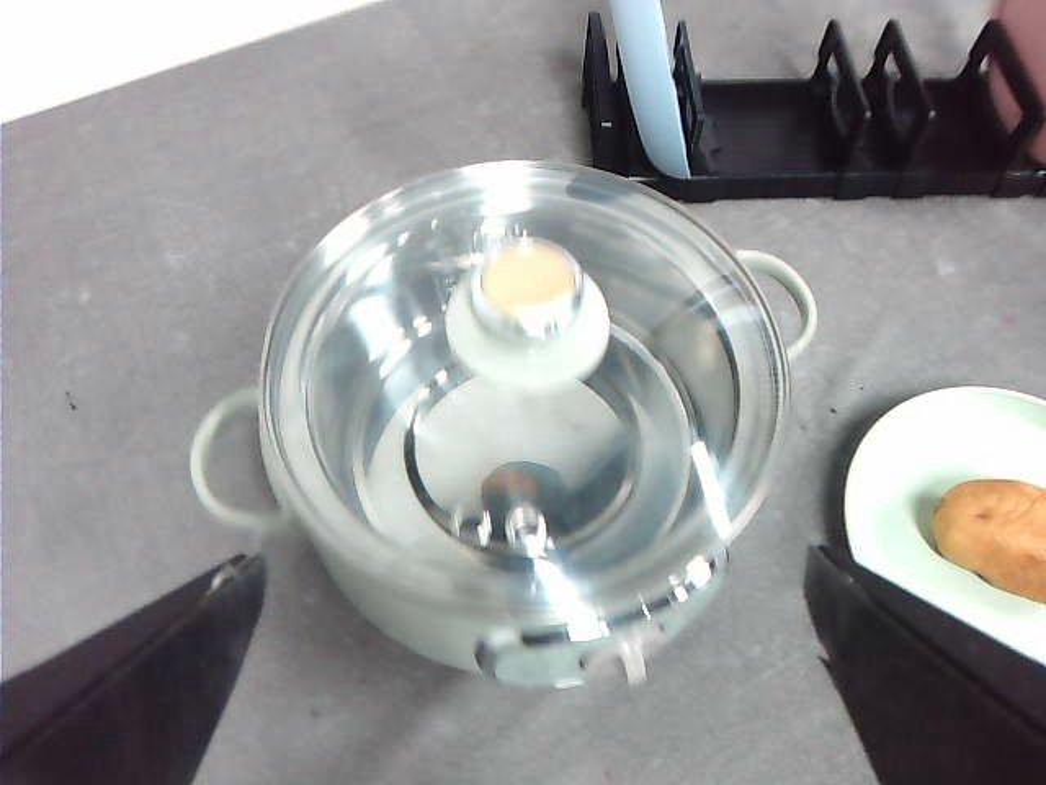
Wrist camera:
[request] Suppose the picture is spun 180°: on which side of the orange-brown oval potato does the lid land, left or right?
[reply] right
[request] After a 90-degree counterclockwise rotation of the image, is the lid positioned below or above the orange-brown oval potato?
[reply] below
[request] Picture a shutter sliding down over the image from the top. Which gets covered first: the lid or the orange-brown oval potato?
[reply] the lid
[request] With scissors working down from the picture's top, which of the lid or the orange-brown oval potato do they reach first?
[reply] the lid
